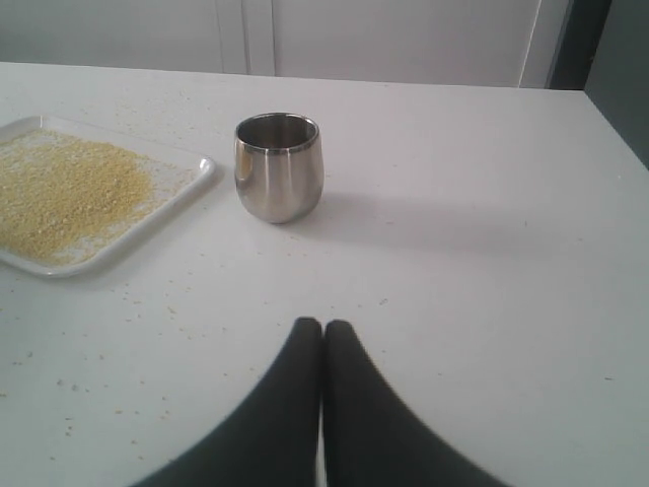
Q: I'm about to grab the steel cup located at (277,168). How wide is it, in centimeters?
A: approx. 7.9 cm
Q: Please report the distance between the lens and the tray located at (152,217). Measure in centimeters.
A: approx. 45.9 cm
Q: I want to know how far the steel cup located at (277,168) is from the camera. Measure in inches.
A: approx. 16.5 in
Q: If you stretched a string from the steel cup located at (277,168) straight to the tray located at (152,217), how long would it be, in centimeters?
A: approx. 13.0 cm
